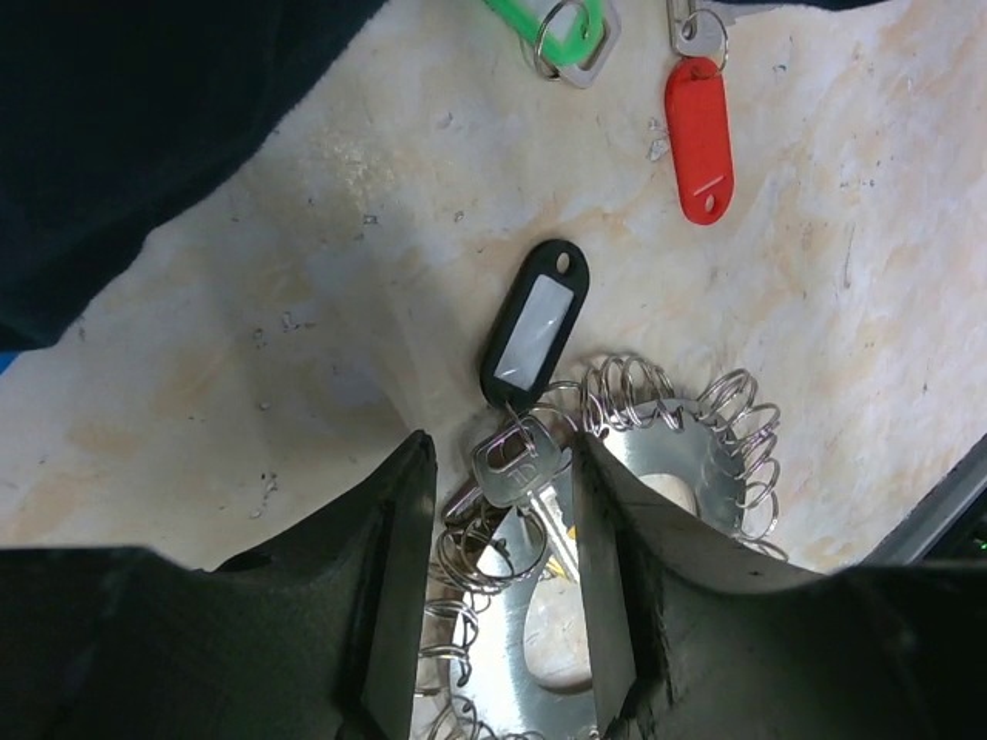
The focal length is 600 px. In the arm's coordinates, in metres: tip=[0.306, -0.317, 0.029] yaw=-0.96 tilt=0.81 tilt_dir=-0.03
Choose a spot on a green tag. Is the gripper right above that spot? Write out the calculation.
Green tag: at (574, 34)
Spot straight below the gripper: (472, 429)
Gap right in the picture ≈ 0.024 m
Gap up in the picture ≈ 0.098 m
Picture right, in the arm's axes = (cos(yaw), sin(yaw)) = (cos(-0.96), sin(-0.96)) = (0.574, -0.819)
Picture up, in the arm's axes = (-sin(yaw), cos(yaw)) = (0.819, 0.574)
Move = gap right × picture right + gap up × picture up = 0.024 × (0.574, -0.819) + 0.098 × (0.819, 0.574) = (0.094, 0.037) m
Goal = tip + move = (0.306, -0.317) + (0.094, 0.037) = (0.400, -0.280) m
Distance to move = √(0.094² + 0.037²) = 0.101 m
Lined up (within 0.02 m)? 0.101 ≥ 0.02, so no
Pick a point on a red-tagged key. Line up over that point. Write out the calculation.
Red-tagged key: at (694, 91)
Spot straight below the gripper: (472, 429)
Gap right in the picture ≈ 0.068 m
Gap up in the picture ≈ 0.090 m
Picture right, in the arm's axes = (cos(yaw), sin(yaw)) = (cos(-0.96), sin(-0.96)) = (0.574, -0.819)
Picture up, in the arm's axes = (-sin(yaw), cos(yaw)) = (0.819, 0.574)
Move = gap right × picture right + gap up × picture up = 0.068 × (0.574, -0.819) + 0.090 × (0.819, 0.574) = (0.113, -0.004) m
Goal = tip + move = (0.306, -0.317) + (0.113, -0.004) = (0.419, -0.321) m
Distance to move = √(0.113² + (-0.004)²) = 0.113 m
Lined up before moving (within 0.02 m)? 0.113 ≥ 0.02, so no
